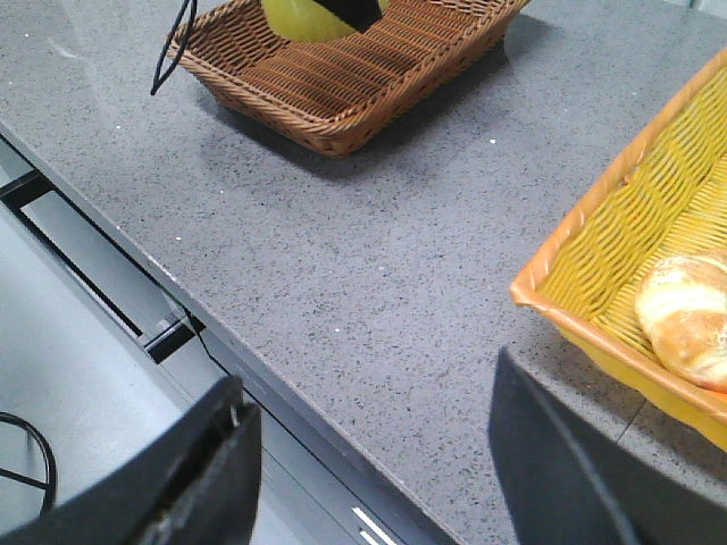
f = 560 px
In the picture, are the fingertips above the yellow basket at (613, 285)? no
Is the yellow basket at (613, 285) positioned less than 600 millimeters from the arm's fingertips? yes
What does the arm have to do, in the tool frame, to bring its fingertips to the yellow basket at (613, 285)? 163 millimeters to the right, 76 millimeters down and 246 millimeters forward
